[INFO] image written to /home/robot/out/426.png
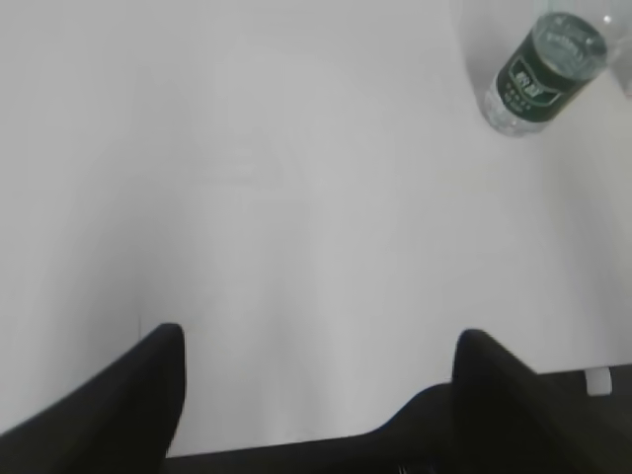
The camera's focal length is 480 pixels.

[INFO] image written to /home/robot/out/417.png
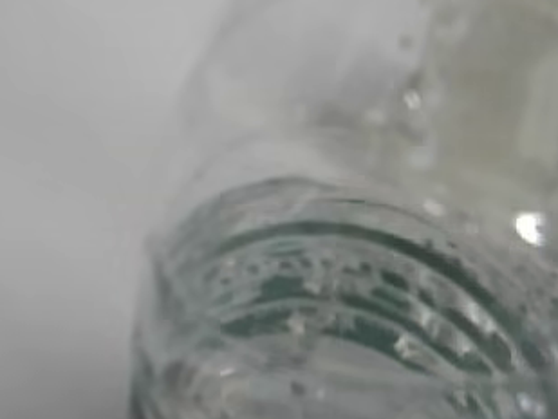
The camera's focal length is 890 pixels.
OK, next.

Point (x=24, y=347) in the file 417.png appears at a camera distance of 0.204 metres.
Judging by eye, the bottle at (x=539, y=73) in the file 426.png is 0.339 metres from the camera.
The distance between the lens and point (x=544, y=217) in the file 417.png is 0.269 metres.
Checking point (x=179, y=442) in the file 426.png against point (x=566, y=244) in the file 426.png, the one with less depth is point (x=179, y=442) in the file 426.png.
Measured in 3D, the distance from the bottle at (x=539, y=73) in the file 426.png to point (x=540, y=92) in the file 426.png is 0.015 metres.
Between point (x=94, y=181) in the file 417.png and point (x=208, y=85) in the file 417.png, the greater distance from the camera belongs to point (x=208, y=85) in the file 417.png.
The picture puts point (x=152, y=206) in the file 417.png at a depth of 0.250 metres.
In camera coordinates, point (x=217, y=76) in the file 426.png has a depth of 0.387 metres.
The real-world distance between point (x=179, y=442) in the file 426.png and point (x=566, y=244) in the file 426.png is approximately 0.303 metres.
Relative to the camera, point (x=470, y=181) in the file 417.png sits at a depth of 0.276 metres.
